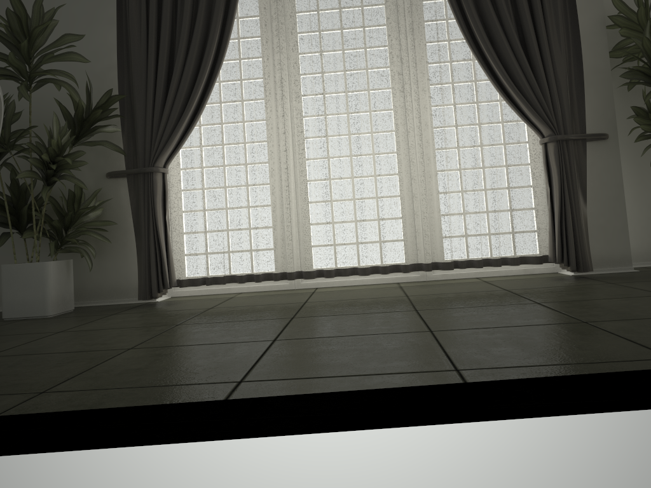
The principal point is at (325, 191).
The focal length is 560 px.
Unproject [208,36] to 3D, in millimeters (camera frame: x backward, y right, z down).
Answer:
(-4050, -846, -1115)

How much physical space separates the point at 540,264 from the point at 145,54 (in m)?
3.13

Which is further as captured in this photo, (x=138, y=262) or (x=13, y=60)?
(x=138, y=262)

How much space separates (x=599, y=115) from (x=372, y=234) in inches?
71.6

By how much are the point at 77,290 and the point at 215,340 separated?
2.31m

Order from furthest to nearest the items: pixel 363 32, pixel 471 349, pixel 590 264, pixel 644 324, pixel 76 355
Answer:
pixel 363 32 > pixel 590 264 > pixel 76 355 > pixel 644 324 > pixel 471 349

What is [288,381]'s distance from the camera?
1.57 meters

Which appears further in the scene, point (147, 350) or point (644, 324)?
point (147, 350)

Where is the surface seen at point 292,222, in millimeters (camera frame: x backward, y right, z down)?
(-4010, -234, 227)

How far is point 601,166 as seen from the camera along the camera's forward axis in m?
3.97

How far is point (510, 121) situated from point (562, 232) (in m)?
0.85

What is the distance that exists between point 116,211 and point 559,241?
3123mm

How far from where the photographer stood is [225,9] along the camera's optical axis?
4052mm

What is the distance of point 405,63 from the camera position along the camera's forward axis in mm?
4092

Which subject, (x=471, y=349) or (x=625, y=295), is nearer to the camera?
(x=471, y=349)

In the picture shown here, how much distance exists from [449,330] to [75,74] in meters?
3.49

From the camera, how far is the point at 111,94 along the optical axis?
3.94 meters

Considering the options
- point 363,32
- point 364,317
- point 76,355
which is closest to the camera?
point 76,355

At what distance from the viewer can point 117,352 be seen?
218 centimetres

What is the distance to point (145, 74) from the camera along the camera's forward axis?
3991 mm

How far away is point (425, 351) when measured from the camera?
183 centimetres

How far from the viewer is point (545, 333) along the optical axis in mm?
1980

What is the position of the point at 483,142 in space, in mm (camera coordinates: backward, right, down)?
(-4017, 1131, -351)
